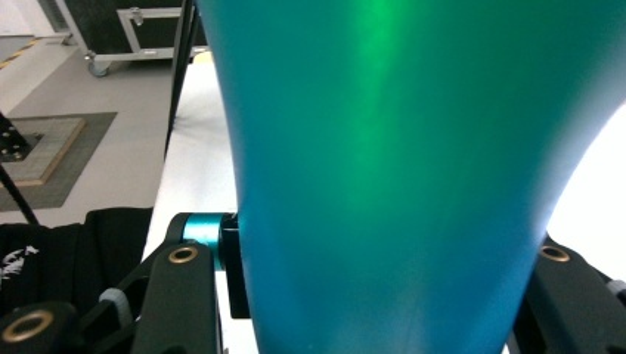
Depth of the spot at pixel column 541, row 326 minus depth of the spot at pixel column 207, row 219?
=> -2.9 centimeters
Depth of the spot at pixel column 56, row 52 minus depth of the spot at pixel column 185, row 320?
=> 196.6 centimeters
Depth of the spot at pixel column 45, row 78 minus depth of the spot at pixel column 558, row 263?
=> 168.7 centimeters
